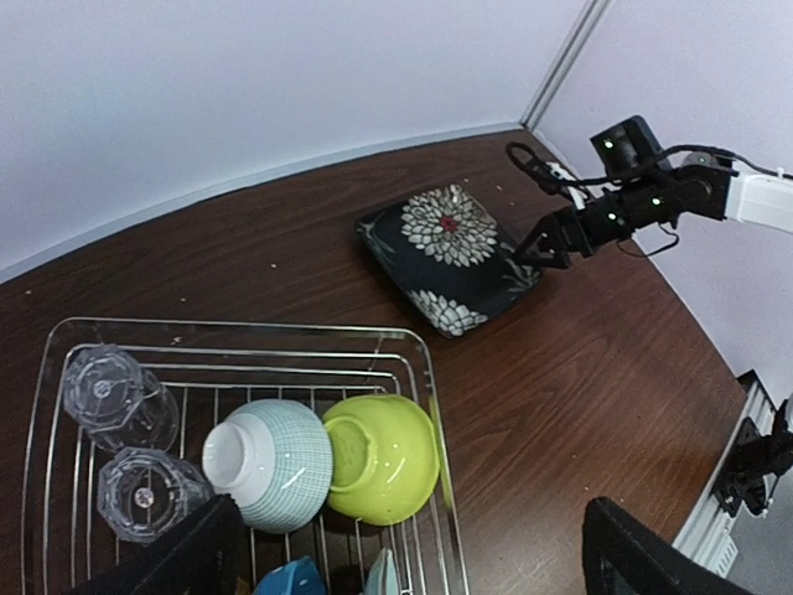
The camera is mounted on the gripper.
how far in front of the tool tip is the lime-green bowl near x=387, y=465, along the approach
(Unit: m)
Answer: About 0.149 m
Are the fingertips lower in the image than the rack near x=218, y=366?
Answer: Yes
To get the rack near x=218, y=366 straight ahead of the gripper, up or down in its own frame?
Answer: Down
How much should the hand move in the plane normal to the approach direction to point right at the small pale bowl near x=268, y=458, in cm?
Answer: Left by 9.8 cm, down by 11.4 cm
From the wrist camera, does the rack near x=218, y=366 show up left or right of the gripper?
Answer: Left
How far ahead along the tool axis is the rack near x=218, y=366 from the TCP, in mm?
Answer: About 259 mm
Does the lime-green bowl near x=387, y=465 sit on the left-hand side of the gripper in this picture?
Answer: Yes
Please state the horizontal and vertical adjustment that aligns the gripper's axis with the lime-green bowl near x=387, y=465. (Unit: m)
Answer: Left by 0.017 m, down by 0.129 m
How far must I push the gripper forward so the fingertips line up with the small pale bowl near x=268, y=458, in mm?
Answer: About 135 mm
